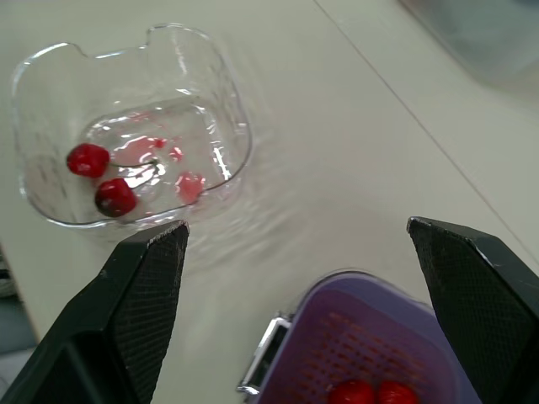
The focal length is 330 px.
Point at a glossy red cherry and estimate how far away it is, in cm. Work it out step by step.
Position in the image: (88, 159)
Edge pixels: (84, 175), (91, 144)
Size in the image = √((91 − 84)² + (175 − 144)²) = 32 px
Real size ≈ 2.7 cm
Depth = focal length × real size ÷ size in the image = 330 × 2.7 ÷ 32 = 27.8 cm
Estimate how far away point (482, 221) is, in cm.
31.2
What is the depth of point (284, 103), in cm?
33.0
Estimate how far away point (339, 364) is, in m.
0.240
